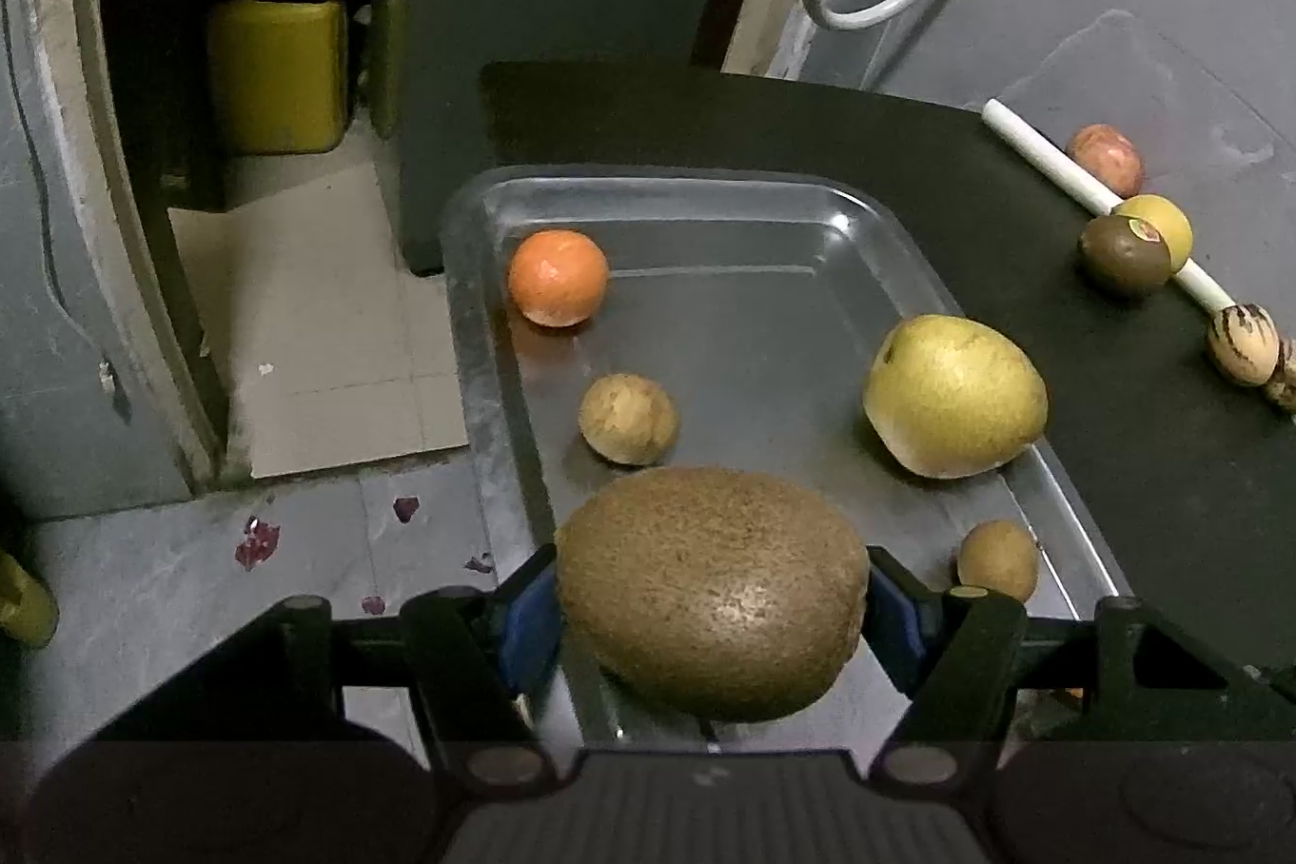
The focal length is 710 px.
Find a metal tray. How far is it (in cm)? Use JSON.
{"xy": [667, 186], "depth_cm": 29.1}
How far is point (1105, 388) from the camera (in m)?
0.318
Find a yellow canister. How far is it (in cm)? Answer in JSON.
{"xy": [275, 72], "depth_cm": 114.6}
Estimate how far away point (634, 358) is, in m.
0.241
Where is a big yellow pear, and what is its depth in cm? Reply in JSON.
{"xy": [952, 395], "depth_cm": 20.7}
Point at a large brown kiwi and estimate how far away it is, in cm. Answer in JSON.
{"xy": [711, 590], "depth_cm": 12.2}
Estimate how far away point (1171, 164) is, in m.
0.448
